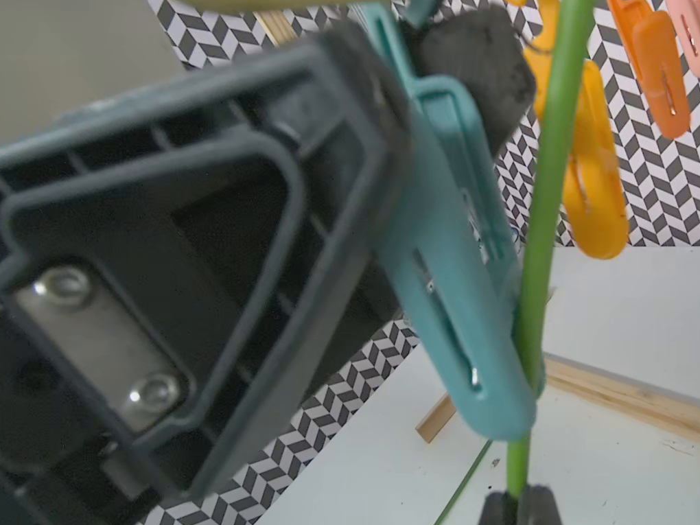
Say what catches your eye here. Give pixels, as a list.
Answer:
- teal peg (460, 254)

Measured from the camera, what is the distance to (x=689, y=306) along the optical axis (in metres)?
0.444

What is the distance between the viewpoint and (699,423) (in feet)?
1.017

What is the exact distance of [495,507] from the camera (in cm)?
8.2

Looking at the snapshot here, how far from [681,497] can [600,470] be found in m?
0.074

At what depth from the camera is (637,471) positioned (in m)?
0.359

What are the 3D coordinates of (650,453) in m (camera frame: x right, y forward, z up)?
(0.265, 0.360, -0.161)

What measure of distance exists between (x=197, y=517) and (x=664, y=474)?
608 millimetres

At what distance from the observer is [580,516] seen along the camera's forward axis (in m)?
0.367

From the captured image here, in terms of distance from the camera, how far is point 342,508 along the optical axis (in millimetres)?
580

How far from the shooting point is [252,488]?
73.9 centimetres

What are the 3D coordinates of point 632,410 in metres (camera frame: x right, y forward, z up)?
(0.263, 0.384, -0.133)

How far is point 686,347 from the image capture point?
41.0 cm

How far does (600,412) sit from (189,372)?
17.99 inches
